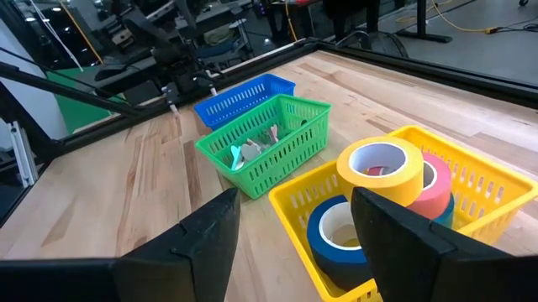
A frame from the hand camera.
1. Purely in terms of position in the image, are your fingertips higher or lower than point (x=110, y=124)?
lower
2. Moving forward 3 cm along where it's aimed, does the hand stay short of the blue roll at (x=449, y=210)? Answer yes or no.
yes
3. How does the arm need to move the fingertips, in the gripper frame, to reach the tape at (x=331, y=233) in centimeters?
3.2 cm right, 7.2 cm down, 7.2 cm forward
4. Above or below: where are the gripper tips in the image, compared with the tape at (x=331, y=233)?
above
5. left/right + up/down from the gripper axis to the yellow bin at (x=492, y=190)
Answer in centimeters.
14.6 cm right, 3.8 cm down
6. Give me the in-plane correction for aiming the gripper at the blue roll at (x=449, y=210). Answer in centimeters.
12.1 cm right, 5.7 cm down
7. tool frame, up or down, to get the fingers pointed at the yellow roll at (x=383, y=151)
down
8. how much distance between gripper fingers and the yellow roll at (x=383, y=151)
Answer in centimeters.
13.3 cm
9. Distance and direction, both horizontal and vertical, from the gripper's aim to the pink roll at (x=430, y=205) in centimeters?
10.1 cm right, 4.8 cm down
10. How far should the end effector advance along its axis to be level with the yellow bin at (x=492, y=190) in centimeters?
7.6 cm
